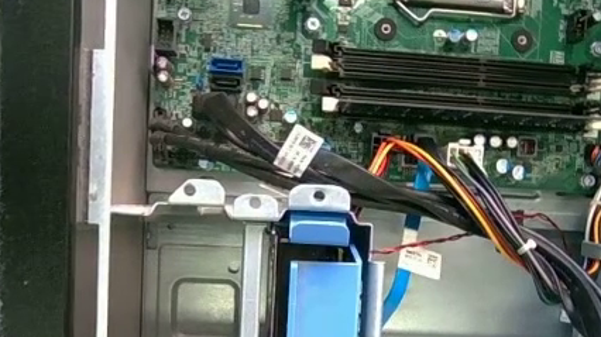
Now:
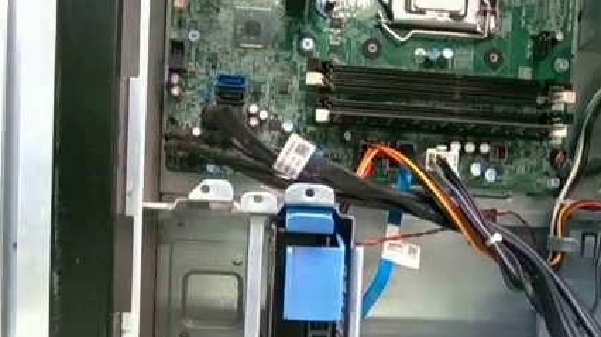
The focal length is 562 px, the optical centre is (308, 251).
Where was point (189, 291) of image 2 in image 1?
[180, 301]
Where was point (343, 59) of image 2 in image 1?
[353, 42]
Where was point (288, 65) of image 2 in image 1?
[291, 48]
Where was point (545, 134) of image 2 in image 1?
[580, 126]
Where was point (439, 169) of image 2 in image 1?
[462, 166]
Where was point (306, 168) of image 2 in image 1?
[312, 165]
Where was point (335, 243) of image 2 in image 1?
[349, 256]
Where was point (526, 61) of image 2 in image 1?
[559, 44]
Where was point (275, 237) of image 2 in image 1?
[276, 248]
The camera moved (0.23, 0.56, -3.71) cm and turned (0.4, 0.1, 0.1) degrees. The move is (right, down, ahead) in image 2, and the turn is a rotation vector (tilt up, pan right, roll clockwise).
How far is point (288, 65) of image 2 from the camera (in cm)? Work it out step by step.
Same point in image 1: (291, 48)
Lens distortion: small
With the camera's turn undone = (291, 48) rotated by (-0.4, -0.1, -0.1) degrees = (290, 52)
Parallax in y = 52 - 65 = -13 px
Pixels from centre = 52 - 251 = -199 px
Depth = (focal length · move down - pixels from centre · move ahead) / parallax = (562 · 0.56 - (-199) · (-3.71)) / (-13) = (314.72 - 738.29) / (-13) = -423.57 / (-13) = 32.6 cm
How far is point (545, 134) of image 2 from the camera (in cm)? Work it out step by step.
Same point in image 1: (580, 126)
Lens distortion: small
With the camera's turn undone = (580, 126) rotated by (-0.4, -0.1, -0.1) degrees = (578, 130)
Parallax in x = 578 - 545 = 33 px
Pixels from centre = 578 - 308 = 270 px
Depth = (focal length · move right - pixels from centre · move ahead) / parallax = (562 · 0.23 - 270 · (-3.71)) / 33 = (129.26 - (-1001.7)) / 33 = 1130.96 / 33 = 34.3 cm
